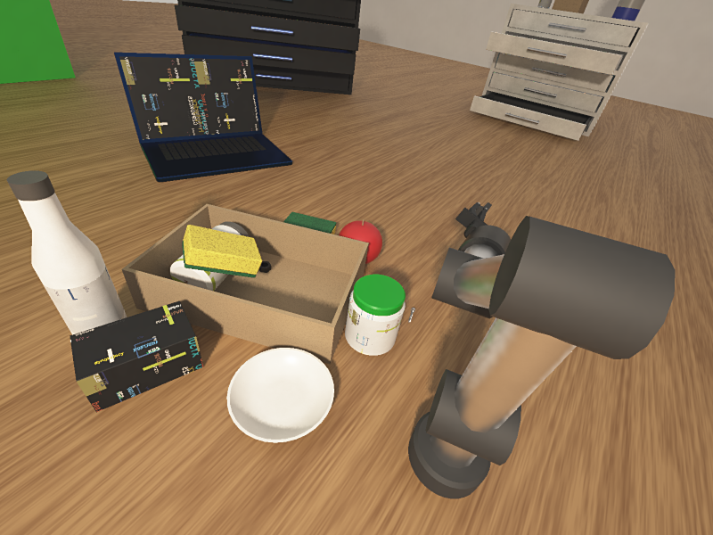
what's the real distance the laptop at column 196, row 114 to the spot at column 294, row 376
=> 87.3 centimetres
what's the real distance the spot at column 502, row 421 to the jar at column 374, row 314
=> 19.6 centimetres
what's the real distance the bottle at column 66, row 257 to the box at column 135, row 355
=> 12.4 centimetres
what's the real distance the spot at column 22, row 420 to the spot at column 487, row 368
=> 48.3 centimetres
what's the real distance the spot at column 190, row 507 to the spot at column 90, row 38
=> 264.0 centimetres
